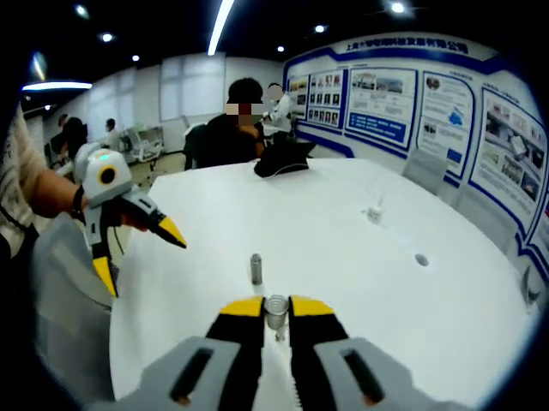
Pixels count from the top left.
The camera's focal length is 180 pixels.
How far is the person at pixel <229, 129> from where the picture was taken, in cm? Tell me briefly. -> Seen from the camera, the person at pixel <229, 129> lies at a depth of 91.0 centimeters.
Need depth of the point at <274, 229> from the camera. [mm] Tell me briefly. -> The point at <274, 229> has a depth from the camera of 373 millimeters.
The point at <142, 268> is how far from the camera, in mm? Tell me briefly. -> The estimated depth of the point at <142, 268> from the camera is 245 millimeters.
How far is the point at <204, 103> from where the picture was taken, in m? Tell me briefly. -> The camera sees the point at <204, 103> at a depth of 3.480 meters.
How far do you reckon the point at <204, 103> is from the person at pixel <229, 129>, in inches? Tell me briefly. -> From the point at <204, 103> to the person at pixel <229, 129> it is 143.9 inches.
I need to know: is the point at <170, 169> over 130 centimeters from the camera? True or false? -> True.
